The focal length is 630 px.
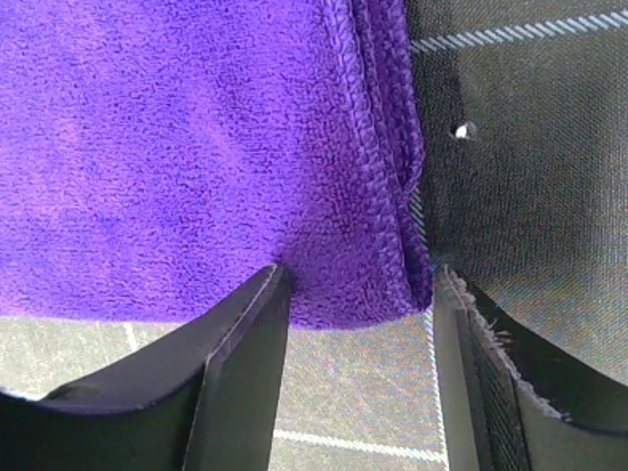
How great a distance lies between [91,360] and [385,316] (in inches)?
4.90

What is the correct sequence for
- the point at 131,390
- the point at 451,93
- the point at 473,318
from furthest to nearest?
the point at 451,93
the point at 473,318
the point at 131,390

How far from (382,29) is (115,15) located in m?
0.07

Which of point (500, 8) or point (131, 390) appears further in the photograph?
point (500, 8)

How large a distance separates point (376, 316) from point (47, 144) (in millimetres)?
102

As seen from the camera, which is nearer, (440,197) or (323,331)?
(440,197)

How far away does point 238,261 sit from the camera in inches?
6.36

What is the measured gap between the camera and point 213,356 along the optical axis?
90mm

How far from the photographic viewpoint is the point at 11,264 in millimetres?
197

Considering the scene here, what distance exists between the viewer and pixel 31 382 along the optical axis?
9.76 inches

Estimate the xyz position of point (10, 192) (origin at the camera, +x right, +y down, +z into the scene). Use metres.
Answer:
(-0.088, -0.013, 0.188)

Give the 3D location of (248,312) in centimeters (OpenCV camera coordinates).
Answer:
(-1.1, 1.3, 11.0)

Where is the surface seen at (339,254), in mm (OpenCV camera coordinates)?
(6, 4, 148)

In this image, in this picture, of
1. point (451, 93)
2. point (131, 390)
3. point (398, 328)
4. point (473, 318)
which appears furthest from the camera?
point (398, 328)

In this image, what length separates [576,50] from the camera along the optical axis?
0.12 meters

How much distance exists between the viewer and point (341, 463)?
18.9cm

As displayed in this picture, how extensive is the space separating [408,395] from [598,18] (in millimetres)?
105

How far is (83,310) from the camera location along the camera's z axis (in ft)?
0.63

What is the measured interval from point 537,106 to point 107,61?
4.10 inches

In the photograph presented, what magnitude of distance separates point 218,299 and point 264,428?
5.5 centimetres

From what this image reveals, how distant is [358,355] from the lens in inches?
6.75

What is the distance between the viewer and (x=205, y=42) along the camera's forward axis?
0.14 metres
